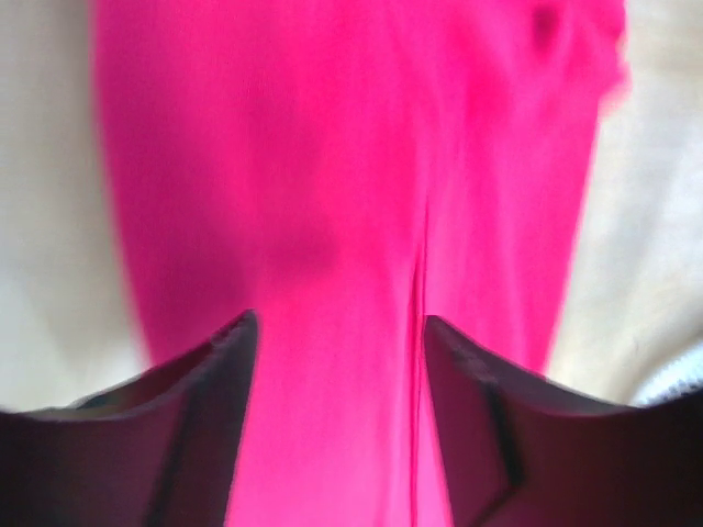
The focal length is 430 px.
Question: What's the camera depth reading for the spot at (679, 47)? Answer in mm. Just the number.
Answer: 244

Question: Quick check: how far is the spot at (679, 47) from the spot at (136, 332)? Answer in mm. Just the number.
Answer: 314

Question: Need to know how much deeper the spot at (408, 509) is than the spot at (439, 115). Answer in mm. Just the number.
Answer: 99

Question: Tell me how far it is between the spot at (439, 115) and the spot at (408, 509). Answer in mm. Just the number.
Answer: 238

Question: What's the z-distance of the spot at (232, 254) from the camera? Answer in mm. Just the number.
Answer: 148

Question: Checking: how far is the spot at (89, 257) from my camera right now? Answer in mm. Just the number.
Answer: 127

